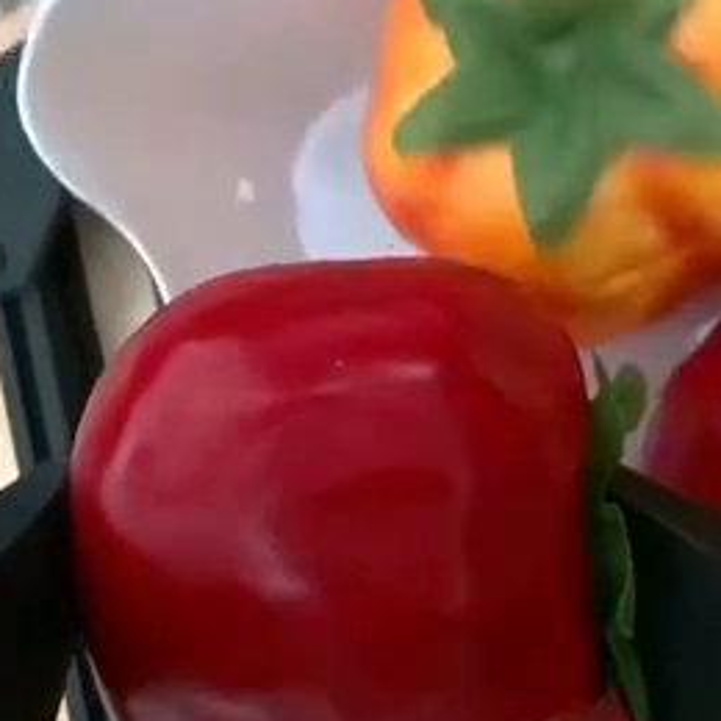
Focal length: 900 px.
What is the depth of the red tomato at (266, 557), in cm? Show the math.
Real size ≈ 5.1 cm
Edge pixels: (79, 568), (583, 541)
Size in pixels = √((583 − 79)² + (568 − 541)²) = 505 px
Distance = focal length × real size / size in pixels = 900 × 5.1 / 505 = 9.1 cm
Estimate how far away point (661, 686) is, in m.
0.09
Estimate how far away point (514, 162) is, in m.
0.12
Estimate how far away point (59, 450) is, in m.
0.23
